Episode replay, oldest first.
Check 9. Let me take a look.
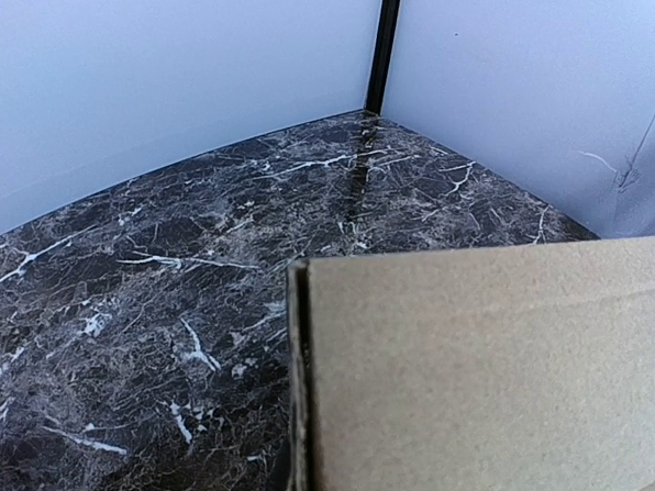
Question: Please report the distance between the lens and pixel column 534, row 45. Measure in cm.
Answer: ~58.0 cm

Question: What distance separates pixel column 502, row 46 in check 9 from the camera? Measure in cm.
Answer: ~62.8 cm

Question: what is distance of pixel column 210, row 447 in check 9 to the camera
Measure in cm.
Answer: ~25.7 cm

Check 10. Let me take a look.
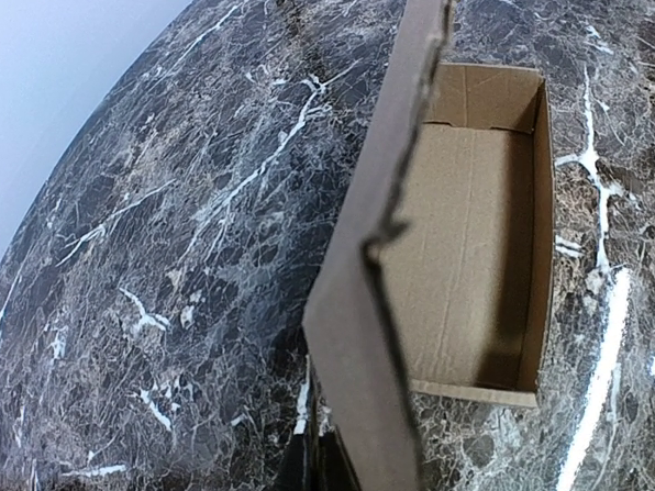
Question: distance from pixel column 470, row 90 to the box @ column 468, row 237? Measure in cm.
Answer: ~9.4 cm

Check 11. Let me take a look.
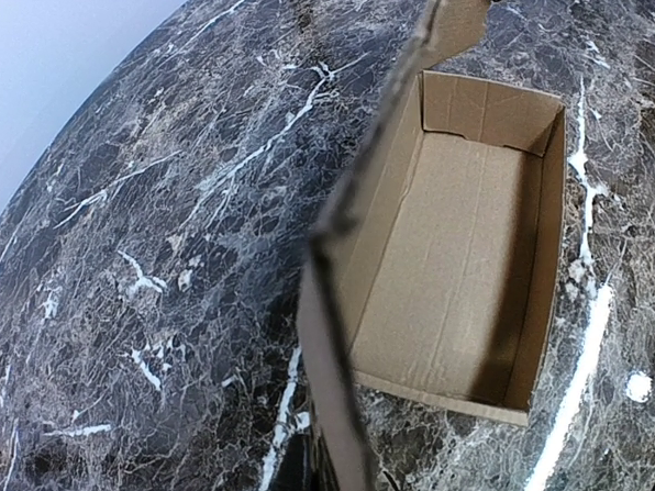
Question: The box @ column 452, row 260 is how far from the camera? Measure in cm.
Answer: ~20.6 cm

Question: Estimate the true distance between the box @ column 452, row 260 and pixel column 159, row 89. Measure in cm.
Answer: ~37.4 cm

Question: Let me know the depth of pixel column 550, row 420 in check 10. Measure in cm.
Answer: ~15.2 cm

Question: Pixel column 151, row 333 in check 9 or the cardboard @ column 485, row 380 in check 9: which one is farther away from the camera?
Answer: pixel column 151, row 333 in check 9

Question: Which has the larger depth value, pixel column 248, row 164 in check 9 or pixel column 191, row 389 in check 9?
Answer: pixel column 248, row 164 in check 9

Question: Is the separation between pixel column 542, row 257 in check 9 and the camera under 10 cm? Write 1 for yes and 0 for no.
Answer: 1

